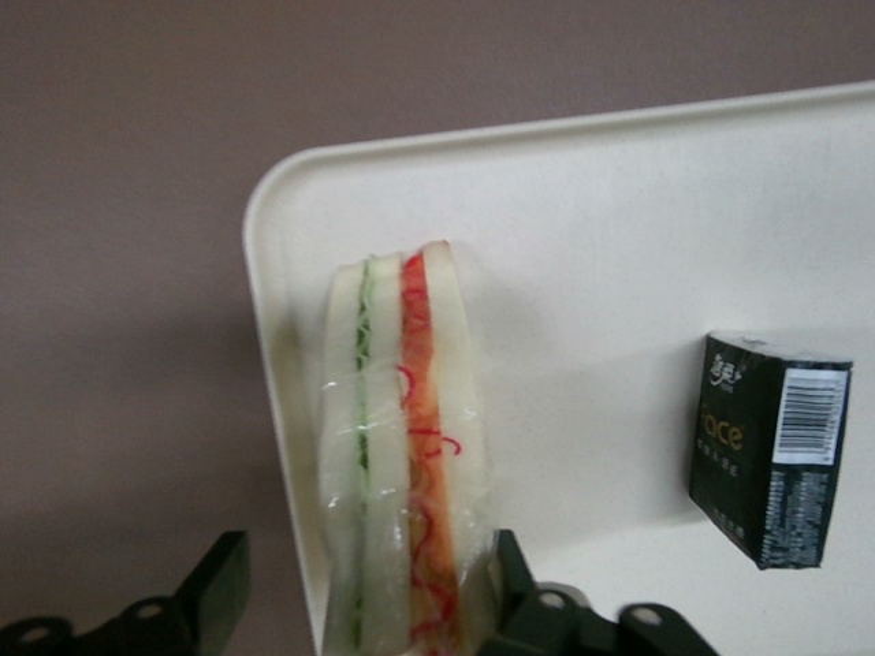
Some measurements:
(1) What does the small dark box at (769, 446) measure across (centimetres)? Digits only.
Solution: 5.4
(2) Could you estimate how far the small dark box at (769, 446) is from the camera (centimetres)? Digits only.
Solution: 18.1
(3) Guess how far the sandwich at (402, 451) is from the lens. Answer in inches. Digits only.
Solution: 6.3
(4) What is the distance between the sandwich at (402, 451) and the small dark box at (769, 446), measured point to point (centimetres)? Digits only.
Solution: 12.6
